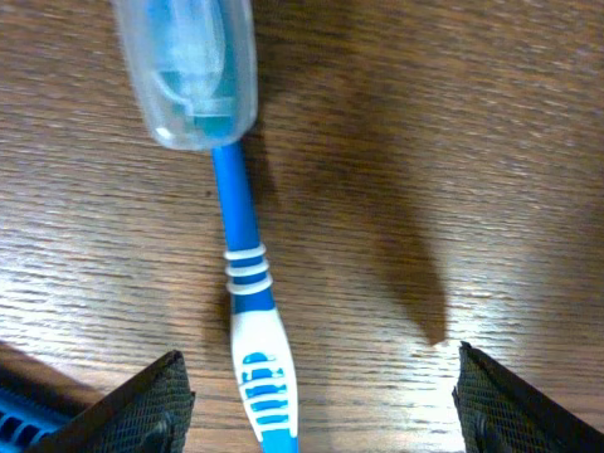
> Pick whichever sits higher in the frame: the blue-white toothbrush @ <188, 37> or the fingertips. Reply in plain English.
The blue-white toothbrush @ <188, 37> is higher in the frame.
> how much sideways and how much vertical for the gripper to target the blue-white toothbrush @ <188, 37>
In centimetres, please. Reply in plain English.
2.0 cm left and 7.1 cm up.
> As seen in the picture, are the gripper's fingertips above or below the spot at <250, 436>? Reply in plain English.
The gripper's fingertips appear above the spot at <250, 436> in the picture.
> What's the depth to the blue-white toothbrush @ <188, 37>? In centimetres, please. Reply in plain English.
I'd estimate 6.1 cm.
